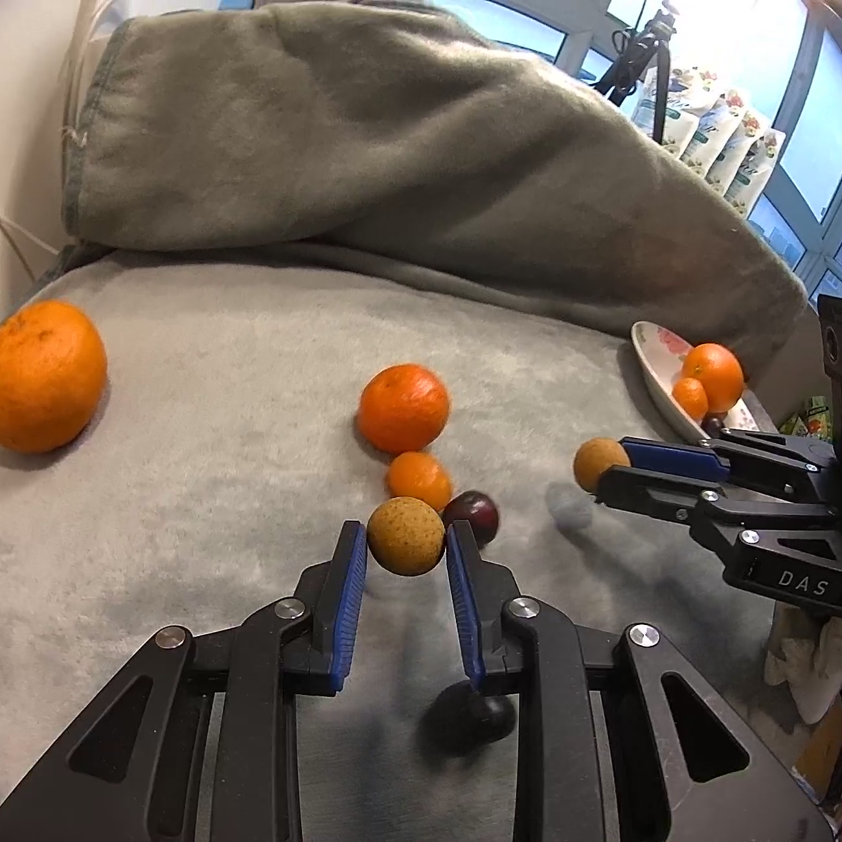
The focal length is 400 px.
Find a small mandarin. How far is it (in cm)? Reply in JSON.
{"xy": [420, 479], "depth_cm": 15.7}
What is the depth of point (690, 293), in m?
0.330
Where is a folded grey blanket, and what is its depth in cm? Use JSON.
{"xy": [350, 129], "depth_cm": 19.6}
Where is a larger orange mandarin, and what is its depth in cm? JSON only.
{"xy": [403, 407], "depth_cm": 16.3}
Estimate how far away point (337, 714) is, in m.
0.102
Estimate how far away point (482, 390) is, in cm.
22.8
